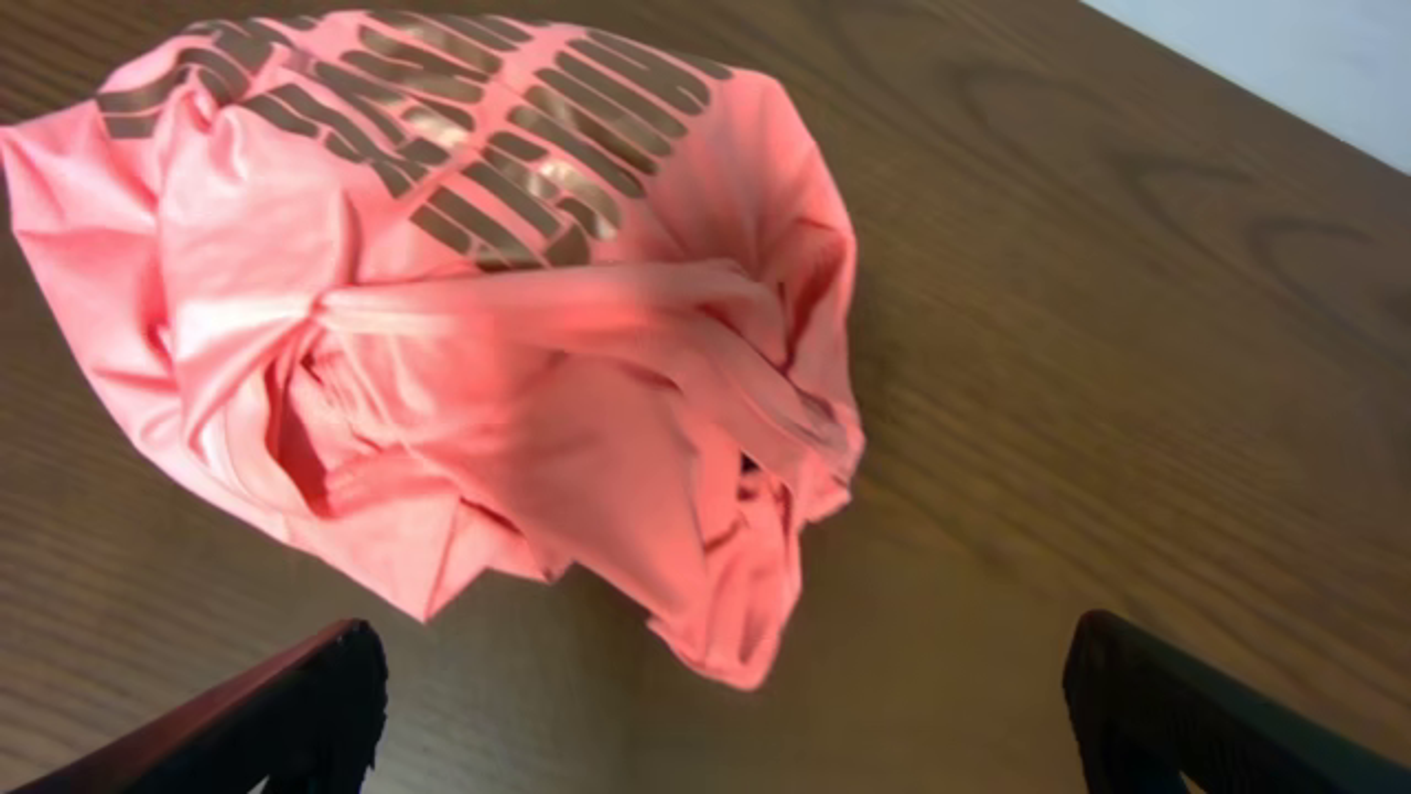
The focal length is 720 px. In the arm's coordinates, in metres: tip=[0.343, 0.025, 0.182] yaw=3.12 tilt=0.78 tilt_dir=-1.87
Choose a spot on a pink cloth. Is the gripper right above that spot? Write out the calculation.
Pink cloth: pixel (320, 199)
Where the gripper would land: (576, 624)
Gap right in the image: about -0.098 m
Gap up in the image: about 0.136 m
Image right, in the arm's axes = (cos(yaw), sin(yaw)) = (cos(3.12), sin(3.12)) = (-1.000, 0.022)
Image up, in the arm's axes = (-sin(yaw), cos(yaw)) = (-0.022, -1.000)
Move = gap right * image right + gap up * image up = -0.098 * (-1.000, 0.022) + 0.136 * (-0.022, -1.000) = (0.095, -0.138) m
Target = tip + move = (0.343, 0.025) + (0.095, -0.138) = (0.438, -0.113) m
Distance to move = sqrt(0.095^2 + (-0.138)^2) = 0.168 m
Lined up (within 0.02 m)? 0.168 >= 0.02, so no
